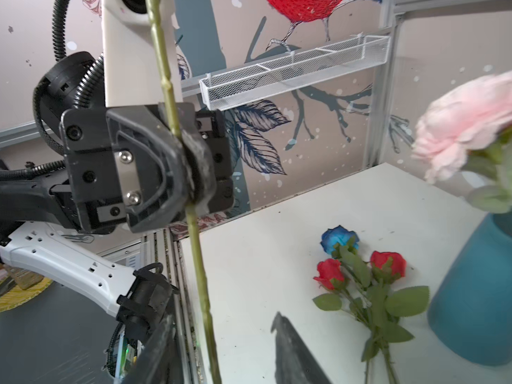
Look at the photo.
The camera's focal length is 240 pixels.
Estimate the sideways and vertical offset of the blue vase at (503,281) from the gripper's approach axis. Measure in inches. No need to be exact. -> It's 13 in to the right and 5 in down in the gripper's frame.
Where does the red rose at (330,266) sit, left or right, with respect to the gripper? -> Right, judging by the image.
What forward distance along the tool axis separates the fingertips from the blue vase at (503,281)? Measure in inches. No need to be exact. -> 5 in or so.
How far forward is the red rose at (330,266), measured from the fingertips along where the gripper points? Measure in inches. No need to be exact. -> About 12 in, forward only.
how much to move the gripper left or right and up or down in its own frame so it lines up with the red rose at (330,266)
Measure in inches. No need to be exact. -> To center the red rose at (330,266) on the tool axis, the gripper moves 8 in to the right and 10 in down.
